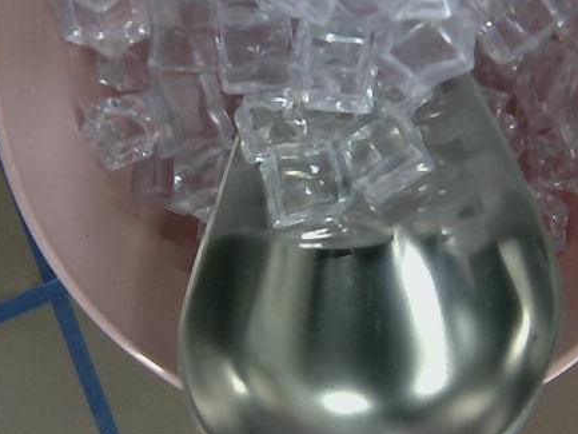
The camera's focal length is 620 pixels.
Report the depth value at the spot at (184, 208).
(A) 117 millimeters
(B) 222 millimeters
B
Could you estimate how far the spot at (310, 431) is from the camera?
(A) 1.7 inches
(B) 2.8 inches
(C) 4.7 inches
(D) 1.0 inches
C
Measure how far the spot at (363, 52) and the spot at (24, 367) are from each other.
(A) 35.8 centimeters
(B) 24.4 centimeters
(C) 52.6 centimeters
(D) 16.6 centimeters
B
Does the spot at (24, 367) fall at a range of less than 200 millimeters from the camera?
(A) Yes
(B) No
B
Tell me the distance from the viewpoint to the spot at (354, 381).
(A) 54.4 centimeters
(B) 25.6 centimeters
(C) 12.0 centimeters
C
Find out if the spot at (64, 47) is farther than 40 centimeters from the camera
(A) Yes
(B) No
B
